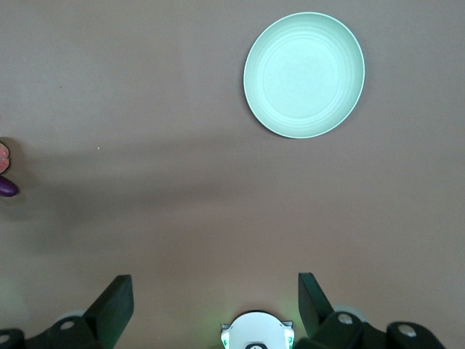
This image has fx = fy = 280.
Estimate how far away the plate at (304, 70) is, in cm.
52.5
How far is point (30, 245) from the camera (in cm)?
68.7
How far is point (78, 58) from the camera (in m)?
0.555
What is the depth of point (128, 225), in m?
0.657
